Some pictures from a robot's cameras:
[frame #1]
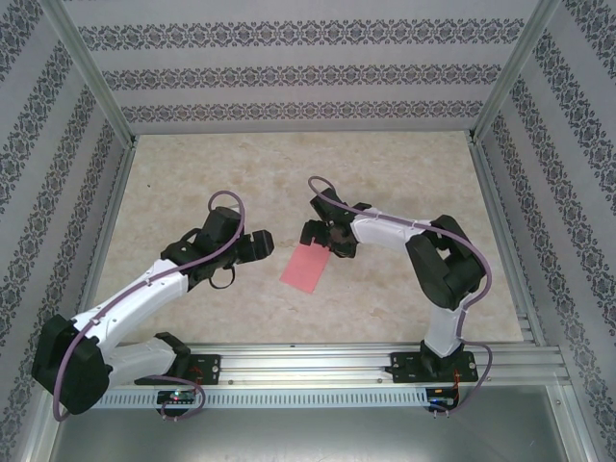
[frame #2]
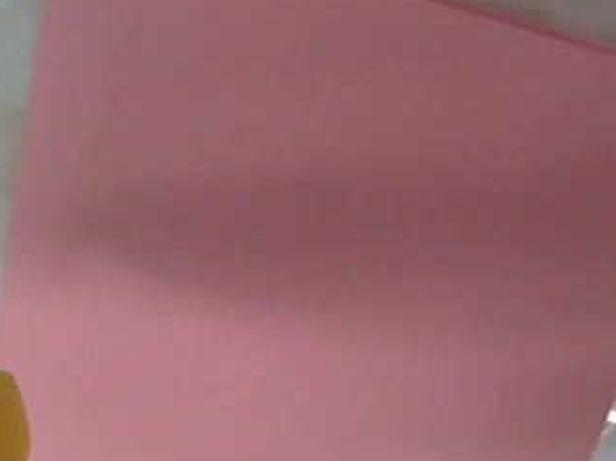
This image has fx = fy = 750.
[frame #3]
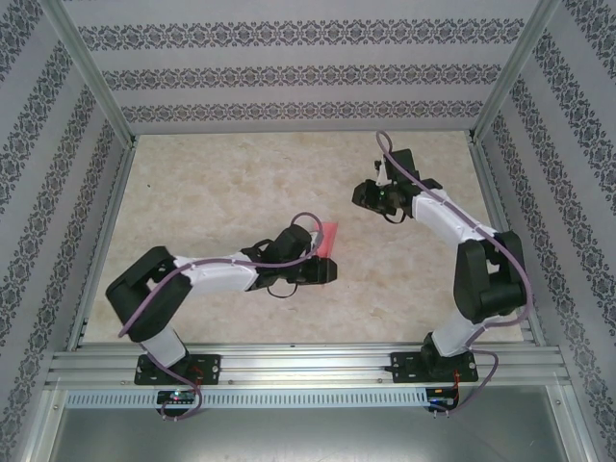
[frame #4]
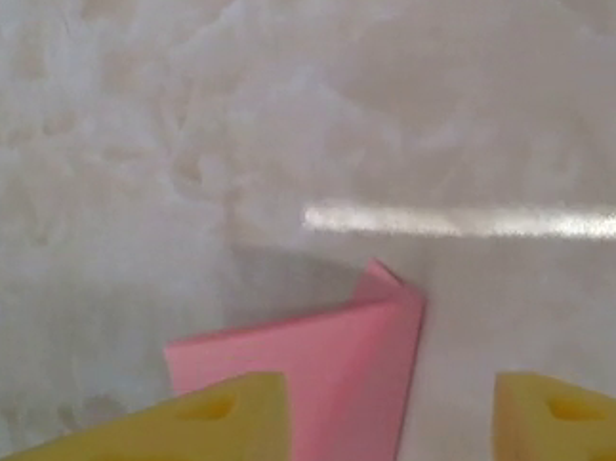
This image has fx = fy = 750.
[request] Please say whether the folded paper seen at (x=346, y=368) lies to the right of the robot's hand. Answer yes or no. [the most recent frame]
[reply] no
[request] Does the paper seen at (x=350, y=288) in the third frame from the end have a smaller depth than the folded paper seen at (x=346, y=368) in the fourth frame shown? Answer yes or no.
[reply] yes
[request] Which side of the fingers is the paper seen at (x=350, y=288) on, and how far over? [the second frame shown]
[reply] 0.2 inches left
